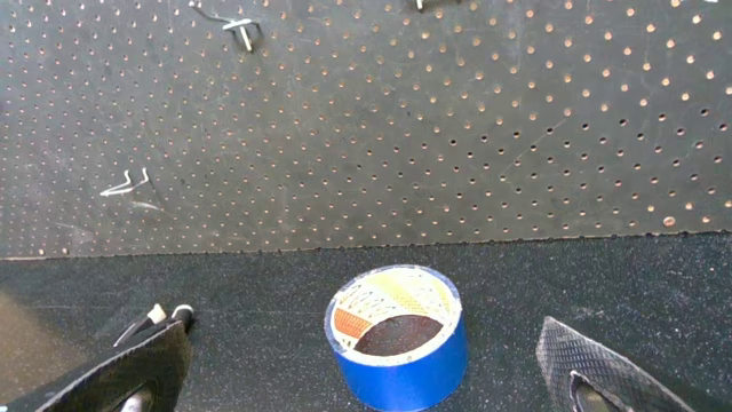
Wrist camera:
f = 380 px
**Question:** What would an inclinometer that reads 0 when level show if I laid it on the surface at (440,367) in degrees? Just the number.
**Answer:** 88

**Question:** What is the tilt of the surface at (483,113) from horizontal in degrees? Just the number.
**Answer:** 85

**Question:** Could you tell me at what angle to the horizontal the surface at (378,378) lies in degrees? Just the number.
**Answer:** 88

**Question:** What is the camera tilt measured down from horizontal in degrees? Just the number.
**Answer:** 29

